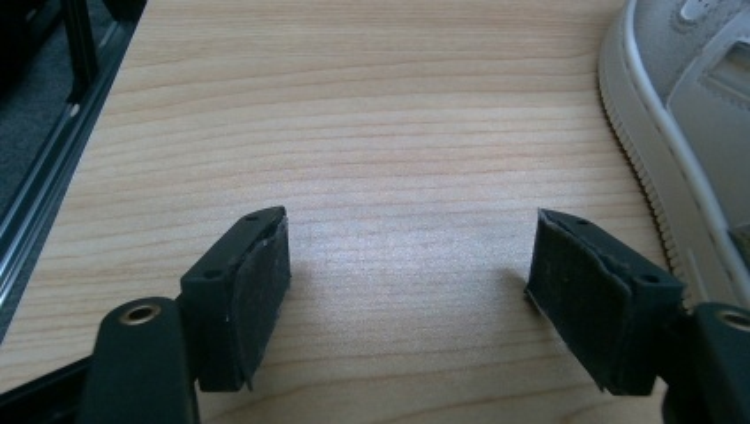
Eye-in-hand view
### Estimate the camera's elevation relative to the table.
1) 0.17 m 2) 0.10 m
2)

